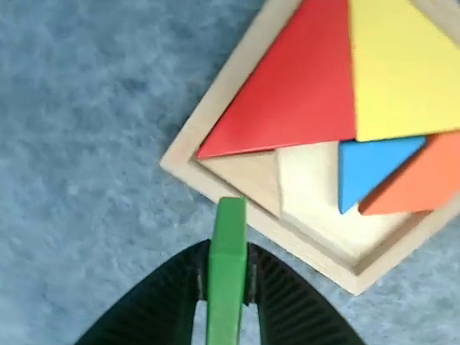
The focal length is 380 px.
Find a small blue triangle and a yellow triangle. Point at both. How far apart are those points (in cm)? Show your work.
Small blue triangle: at (372, 167), depth: about 16.1 cm
Yellow triangle: at (415, 57), depth: about 14.1 cm
Offset in the image plane: about 4.1 cm
Depth offset = 16.1 - 14.1 = 2.0 cm
Distance = sqrt(offset in the image plane^2 + depth offset^2) = sqrt(4.1^2 + 2.0^2) = 4.6 cm
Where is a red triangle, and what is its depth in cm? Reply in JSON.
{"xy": [294, 91], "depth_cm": 14.8}
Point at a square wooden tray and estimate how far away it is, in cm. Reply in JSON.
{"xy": [187, 161], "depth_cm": 16.6}
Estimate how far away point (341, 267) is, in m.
0.188
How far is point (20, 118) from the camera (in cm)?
16.9
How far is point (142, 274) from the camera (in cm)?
20.5
